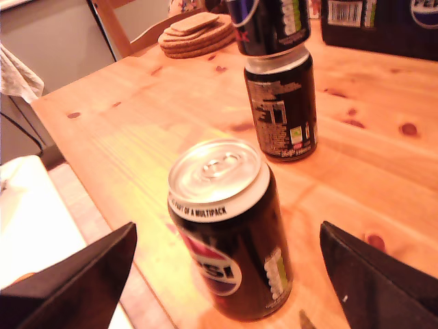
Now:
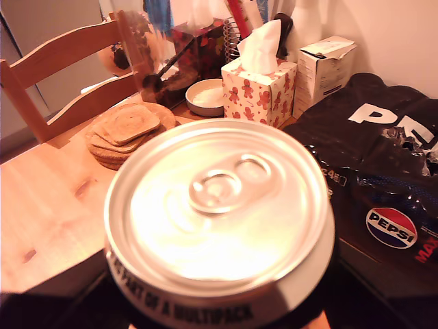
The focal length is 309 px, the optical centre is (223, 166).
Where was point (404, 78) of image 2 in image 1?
out of view
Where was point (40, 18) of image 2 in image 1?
[124, 12]
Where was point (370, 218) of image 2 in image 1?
[415, 4]
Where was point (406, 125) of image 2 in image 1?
out of view
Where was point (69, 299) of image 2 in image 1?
on the gripper
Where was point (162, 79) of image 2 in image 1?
out of view
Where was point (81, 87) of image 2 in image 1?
hidden
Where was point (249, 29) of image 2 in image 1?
out of view
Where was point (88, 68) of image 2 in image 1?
hidden
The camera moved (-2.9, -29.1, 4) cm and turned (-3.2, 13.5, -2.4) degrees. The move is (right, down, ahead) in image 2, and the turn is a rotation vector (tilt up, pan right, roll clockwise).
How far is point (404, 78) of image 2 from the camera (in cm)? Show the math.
Match in image 1: out of view, so can't triangulate
Depth ≈ 55.7 cm
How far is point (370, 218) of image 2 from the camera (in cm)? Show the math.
Match in image 1: (415, 4)
Lens distortion: small
With the camera's turn undone = (415, 4) rotated by (3.2, -13.5, 2.4) degrees = (335, 7)
Parallax in y = 7 − 218 = -211 px
Pixels from centre = 7 − 166 = -159 px
Depth = (focal length × move down − pixels from centre × move ahead) / parallax = (309 × (-29.1) − (-159) × 4) / (-211) = (-8991.9 − (-636)) / (-211) = -8355.9 / (-211) = 39.6 cm
